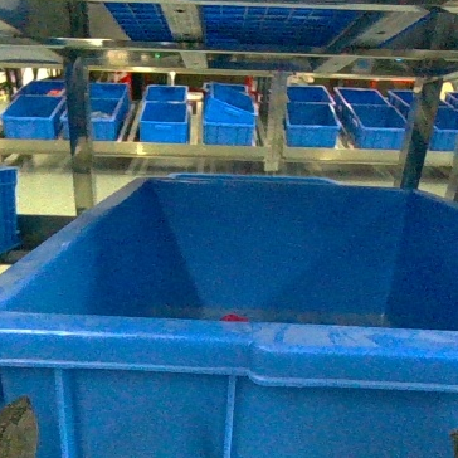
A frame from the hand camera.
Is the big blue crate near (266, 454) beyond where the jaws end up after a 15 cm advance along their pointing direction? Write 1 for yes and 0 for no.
0

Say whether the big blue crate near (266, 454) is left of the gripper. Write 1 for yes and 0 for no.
0

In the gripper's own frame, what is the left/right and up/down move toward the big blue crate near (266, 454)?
1.7 cm to the right / 8.7 cm down

